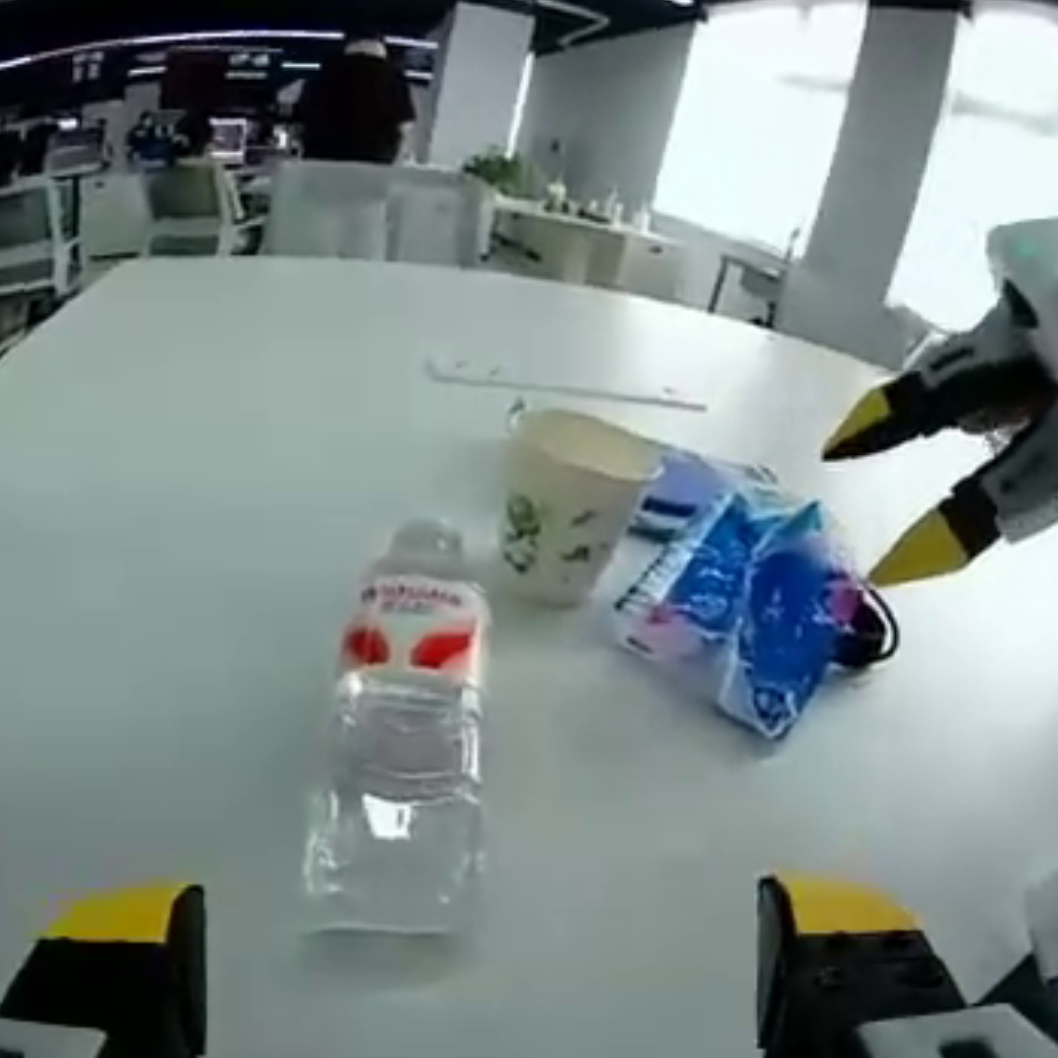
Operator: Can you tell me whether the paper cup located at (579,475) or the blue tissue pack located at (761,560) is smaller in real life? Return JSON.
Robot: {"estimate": "paper cup"}
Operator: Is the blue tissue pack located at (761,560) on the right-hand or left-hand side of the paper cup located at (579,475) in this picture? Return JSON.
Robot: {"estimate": "right"}
